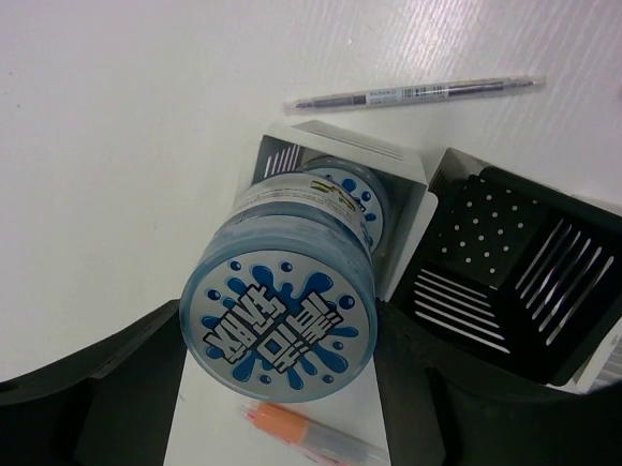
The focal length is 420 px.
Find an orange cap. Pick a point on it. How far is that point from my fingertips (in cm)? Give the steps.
Where the fingertips would meet: at (276, 309), depth ≈ 14.9 cm
Orange cap: at (276, 420), depth ≈ 35.4 cm
Forward = object depth - fingertip depth = 35.4 - 14.9 = 20.5 cm
Right of the fingertips ≈ -1.0 cm
Down from the fingertips ≈ 11.9 cm
Total distance = sqrt(forward^2 + right^2 + down^2) = sqrt(20.5^2 + (-1.0)^2 + 11.9^2) = 23.7 cm
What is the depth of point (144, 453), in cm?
10.4
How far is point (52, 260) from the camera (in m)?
0.37
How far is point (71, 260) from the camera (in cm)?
36.7
